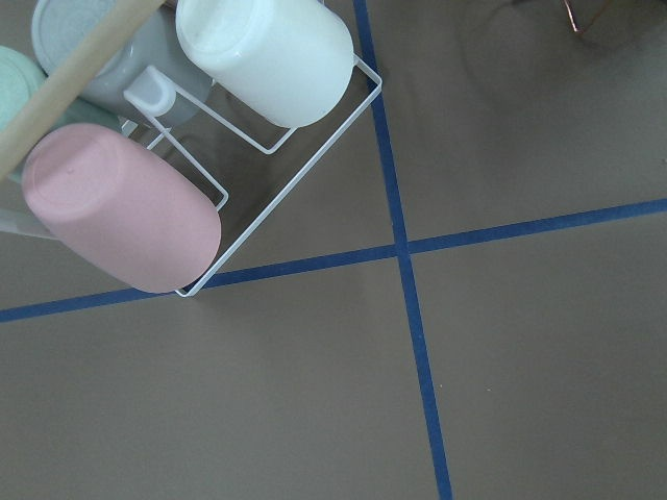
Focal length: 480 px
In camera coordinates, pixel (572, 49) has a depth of 0.372 m.
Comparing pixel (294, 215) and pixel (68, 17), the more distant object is pixel (294, 215).
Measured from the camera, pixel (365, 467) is 0.365 m away.
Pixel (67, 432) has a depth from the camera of 0.382 m.
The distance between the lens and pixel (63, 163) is 0.233 m.
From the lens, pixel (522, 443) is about 0.359 m away.
